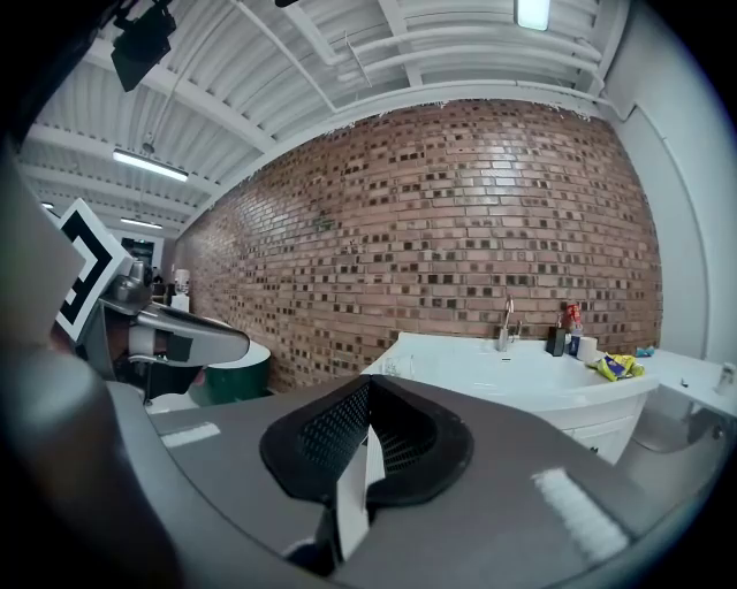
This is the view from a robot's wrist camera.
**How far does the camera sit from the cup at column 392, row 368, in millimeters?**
469 mm

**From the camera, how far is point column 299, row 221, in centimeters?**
125.4 cm

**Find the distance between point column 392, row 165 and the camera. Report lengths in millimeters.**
981 mm

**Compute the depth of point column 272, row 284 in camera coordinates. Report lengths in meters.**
1.335 m

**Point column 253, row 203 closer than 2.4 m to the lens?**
Yes

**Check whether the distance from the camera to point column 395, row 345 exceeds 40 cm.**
Yes

